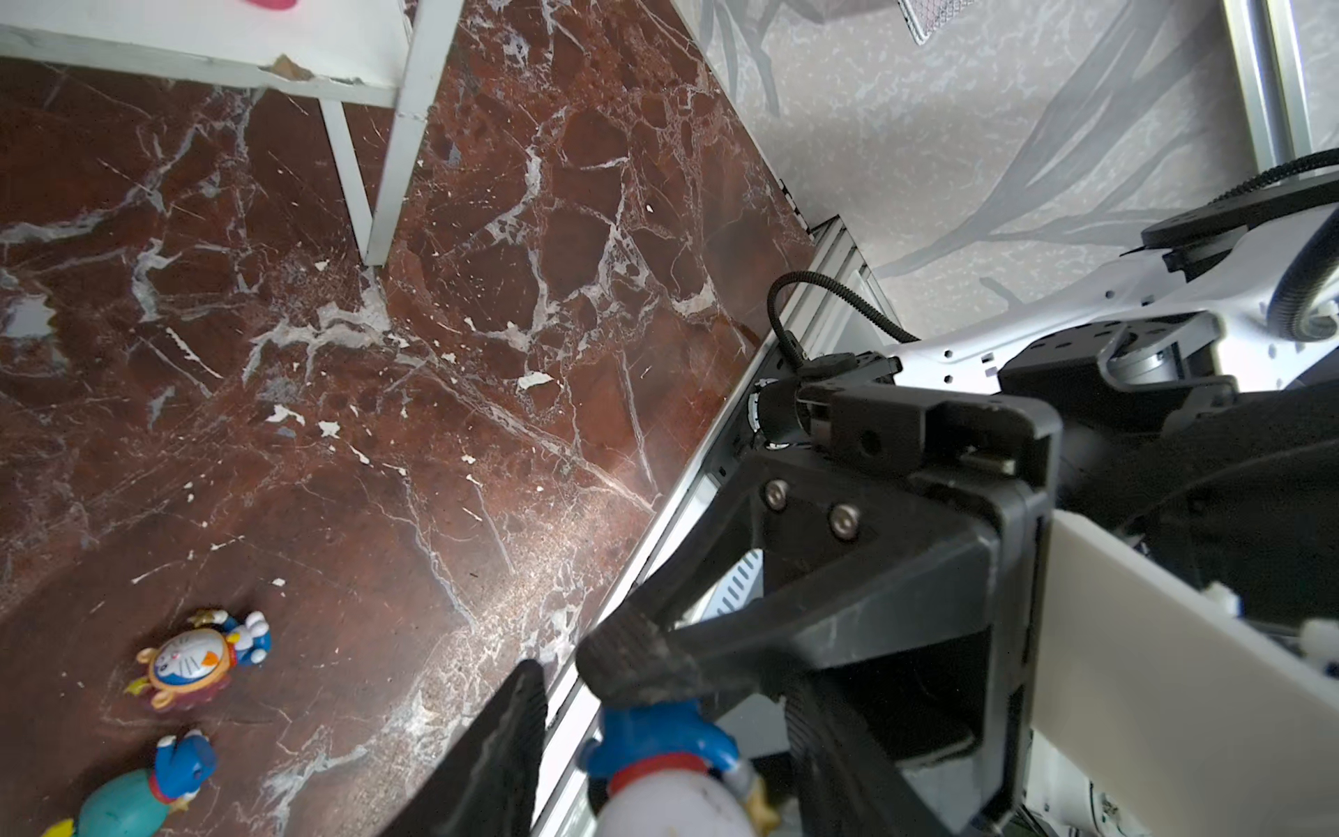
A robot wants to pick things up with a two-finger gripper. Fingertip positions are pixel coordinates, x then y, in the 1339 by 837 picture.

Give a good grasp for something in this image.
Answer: [[172, 604], [246, 691]]

